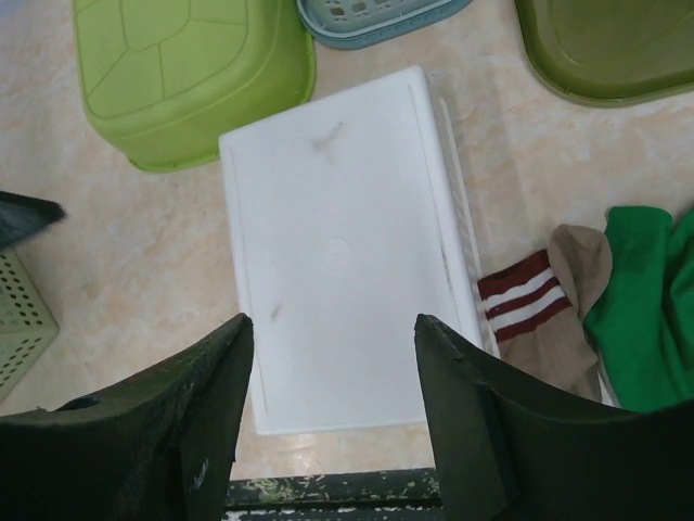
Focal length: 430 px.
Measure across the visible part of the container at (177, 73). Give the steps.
True span ≈ 25.3 cm
Edge pixels: (80, 85), (312, 85)
Span in pixels = 312 - 80 = 232 px
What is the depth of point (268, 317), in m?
0.35
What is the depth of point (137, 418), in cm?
6.5
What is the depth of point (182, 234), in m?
0.49
